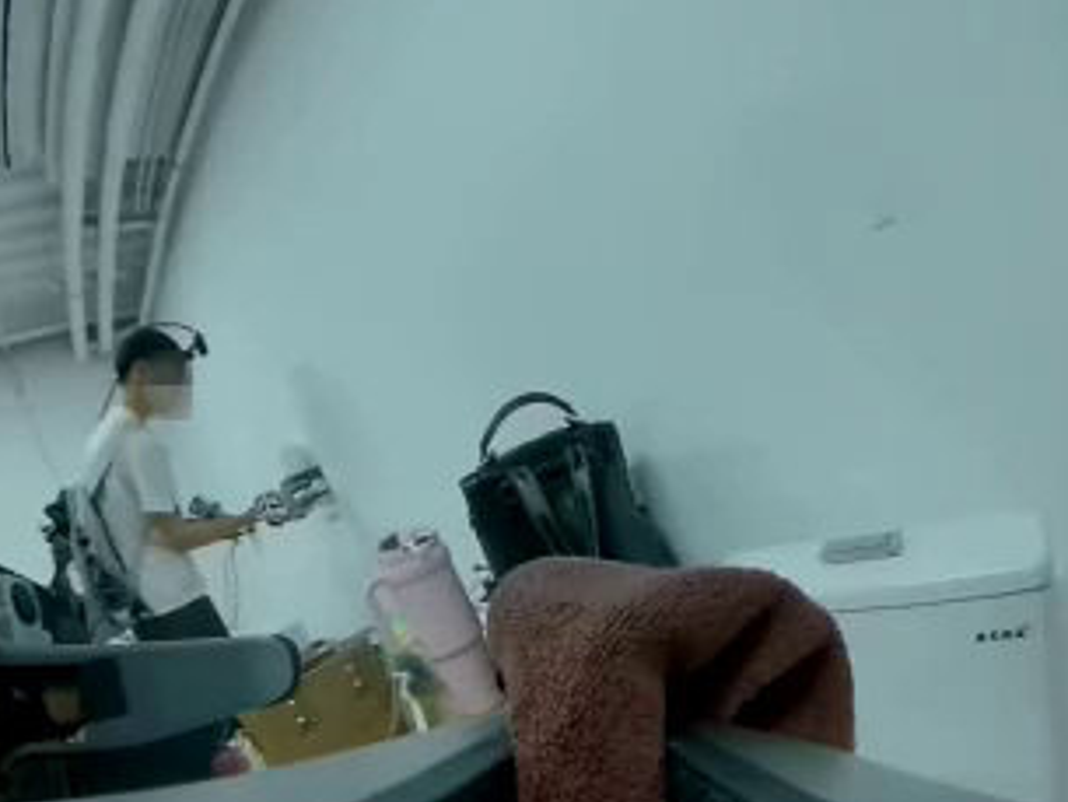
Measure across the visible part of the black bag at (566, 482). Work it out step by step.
Real span ≈ 23.4 cm
Edge pixels: (463, 490), (631, 477)
Span in the image = √((631 − 463)² + (490 − 477)²) = 169 px
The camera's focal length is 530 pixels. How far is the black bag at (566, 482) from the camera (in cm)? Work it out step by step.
Distance = focal length × real span / span in the image = 530 × 23.4 / 169 = 73.4 cm
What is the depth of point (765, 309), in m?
0.663
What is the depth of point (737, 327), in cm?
69.3
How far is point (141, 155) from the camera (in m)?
1.646
